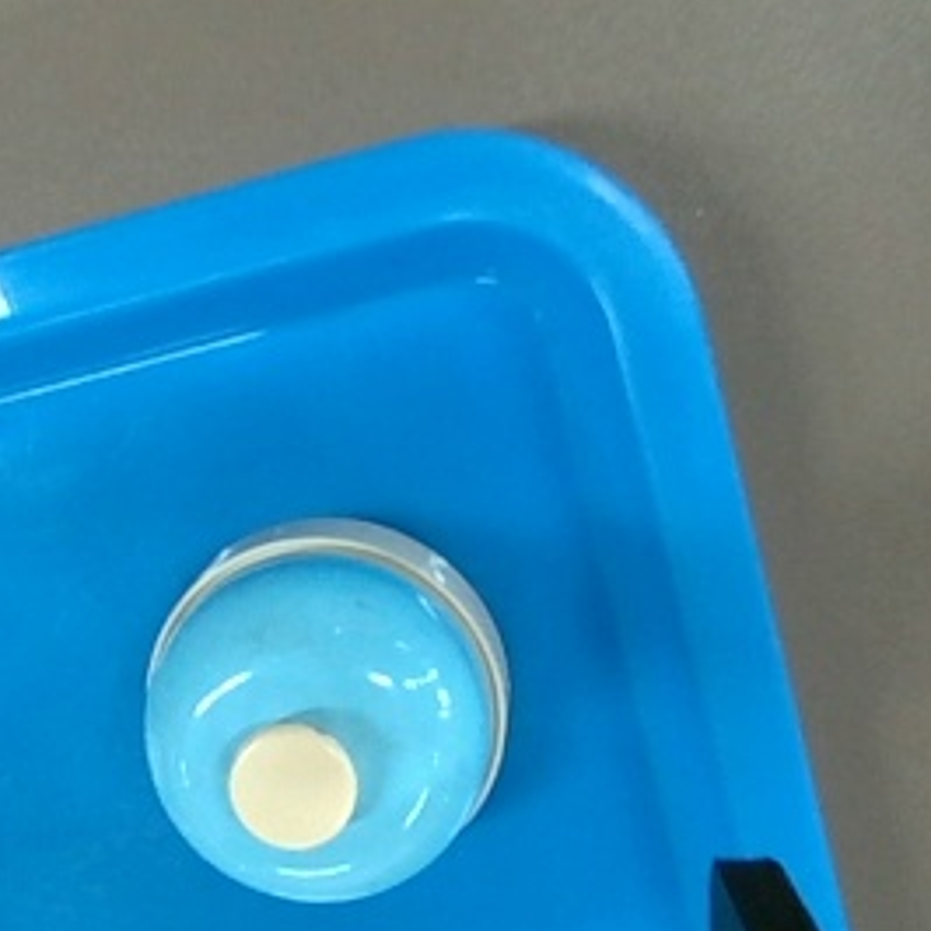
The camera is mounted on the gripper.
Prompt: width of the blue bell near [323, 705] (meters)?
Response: 0.061

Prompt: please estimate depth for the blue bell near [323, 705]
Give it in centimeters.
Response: 21.2

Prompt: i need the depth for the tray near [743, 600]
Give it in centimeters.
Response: 21.2

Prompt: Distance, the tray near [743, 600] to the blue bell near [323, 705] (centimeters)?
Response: 6.8

